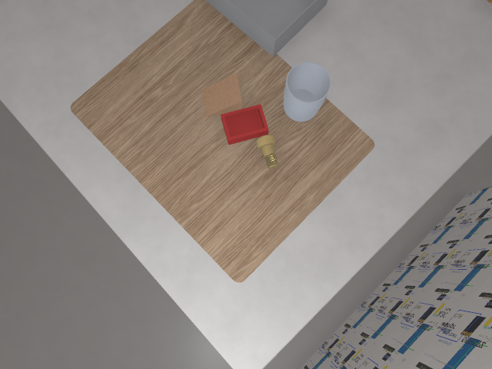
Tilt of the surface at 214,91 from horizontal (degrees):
35
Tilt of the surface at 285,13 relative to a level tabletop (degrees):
0
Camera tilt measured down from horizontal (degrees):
78
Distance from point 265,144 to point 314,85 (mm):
139
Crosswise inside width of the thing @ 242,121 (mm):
39
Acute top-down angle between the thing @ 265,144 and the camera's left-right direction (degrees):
74
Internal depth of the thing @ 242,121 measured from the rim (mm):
18
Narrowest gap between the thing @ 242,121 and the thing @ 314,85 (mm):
39
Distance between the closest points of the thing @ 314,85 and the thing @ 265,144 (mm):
50
